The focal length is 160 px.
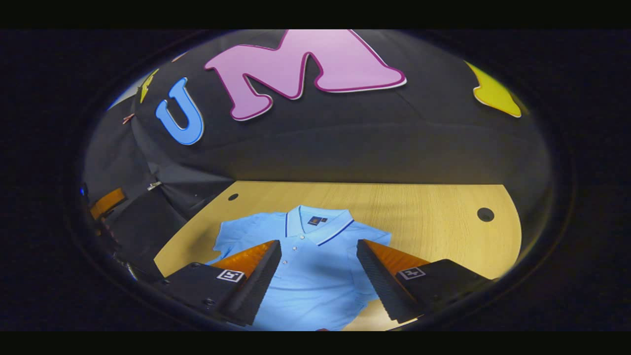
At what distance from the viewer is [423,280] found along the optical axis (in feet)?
0.18

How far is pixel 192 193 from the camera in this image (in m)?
0.60

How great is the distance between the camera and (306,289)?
9.52 inches

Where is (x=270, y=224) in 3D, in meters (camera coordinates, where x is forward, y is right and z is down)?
(0.410, -0.128, 0.135)

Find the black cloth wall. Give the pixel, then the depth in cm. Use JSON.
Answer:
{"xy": [374, 148], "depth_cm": 34.6}

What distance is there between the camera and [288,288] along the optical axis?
0.25 m

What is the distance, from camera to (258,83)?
25.2 centimetres

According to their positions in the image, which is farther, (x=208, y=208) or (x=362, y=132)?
(x=208, y=208)

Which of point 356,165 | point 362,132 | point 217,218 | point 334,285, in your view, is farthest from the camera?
point 217,218

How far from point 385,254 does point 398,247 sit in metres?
0.22

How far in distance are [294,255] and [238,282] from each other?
0.929ft

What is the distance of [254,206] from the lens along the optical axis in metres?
0.52

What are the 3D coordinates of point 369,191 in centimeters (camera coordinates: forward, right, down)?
(44.2, 15.8, 3.4)

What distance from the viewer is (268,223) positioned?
415mm

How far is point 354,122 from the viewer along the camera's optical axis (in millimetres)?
302

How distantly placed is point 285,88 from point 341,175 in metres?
0.31

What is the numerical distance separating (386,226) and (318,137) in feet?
0.93

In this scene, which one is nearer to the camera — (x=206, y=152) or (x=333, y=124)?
(x=333, y=124)
